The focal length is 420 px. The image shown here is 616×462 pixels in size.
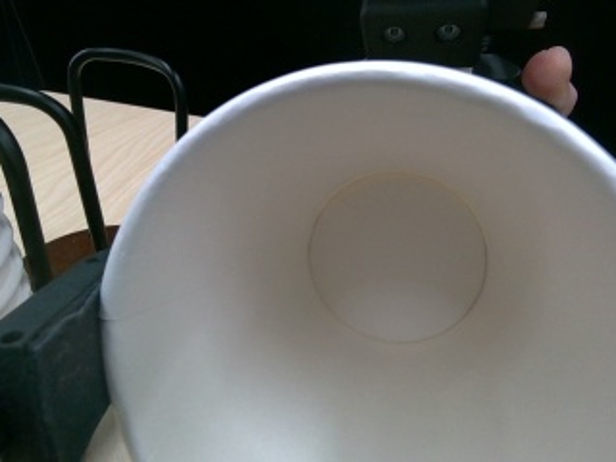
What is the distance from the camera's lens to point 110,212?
0.326 m

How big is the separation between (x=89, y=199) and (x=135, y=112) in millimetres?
409

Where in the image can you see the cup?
(395, 268)

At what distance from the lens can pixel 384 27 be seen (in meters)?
0.164

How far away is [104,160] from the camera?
1.322ft

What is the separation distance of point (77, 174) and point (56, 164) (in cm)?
26.3

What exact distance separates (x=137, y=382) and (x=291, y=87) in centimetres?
5.6

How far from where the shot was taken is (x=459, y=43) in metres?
0.164

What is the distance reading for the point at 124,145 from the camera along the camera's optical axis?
1.440 ft

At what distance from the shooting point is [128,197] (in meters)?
0.351

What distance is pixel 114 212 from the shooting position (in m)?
0.327

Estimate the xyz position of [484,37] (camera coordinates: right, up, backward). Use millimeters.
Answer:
(68, 75, -162)

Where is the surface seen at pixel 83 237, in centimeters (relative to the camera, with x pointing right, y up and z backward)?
(-14.8, -0.4, -27.2)

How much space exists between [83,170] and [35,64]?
1.157 metres

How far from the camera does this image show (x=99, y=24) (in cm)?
94.2
